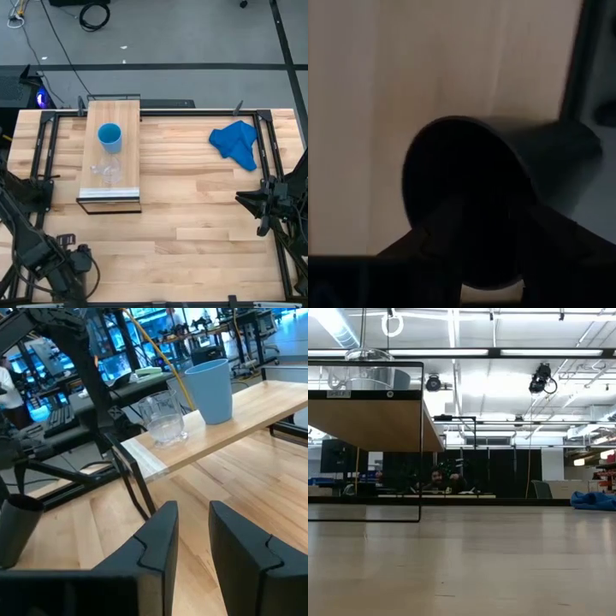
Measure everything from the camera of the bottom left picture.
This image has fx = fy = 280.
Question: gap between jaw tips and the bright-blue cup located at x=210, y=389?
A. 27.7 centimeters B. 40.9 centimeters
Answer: B.

